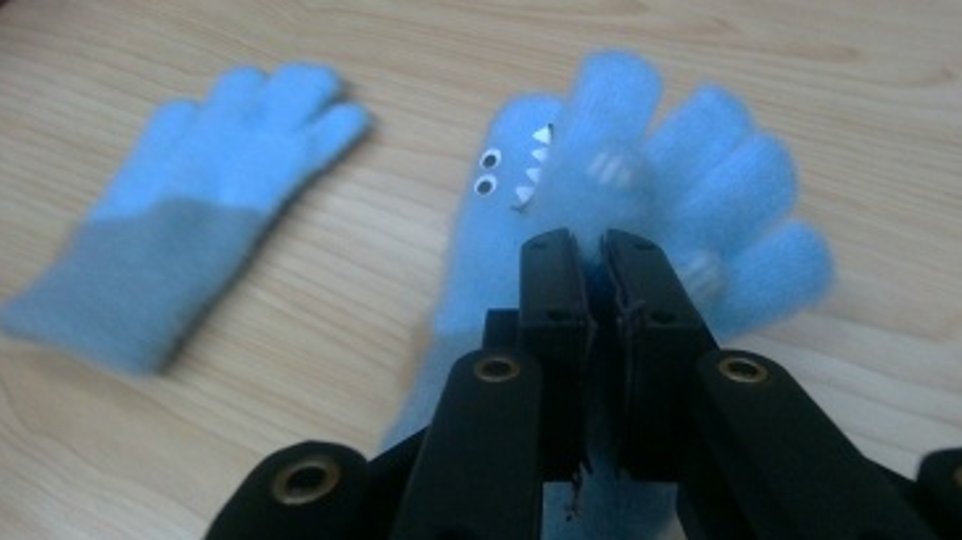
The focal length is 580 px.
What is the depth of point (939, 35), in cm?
21.8
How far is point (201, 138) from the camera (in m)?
0.211
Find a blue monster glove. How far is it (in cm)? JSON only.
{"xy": [227, 154], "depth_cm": 20.5}
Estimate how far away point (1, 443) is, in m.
0.174
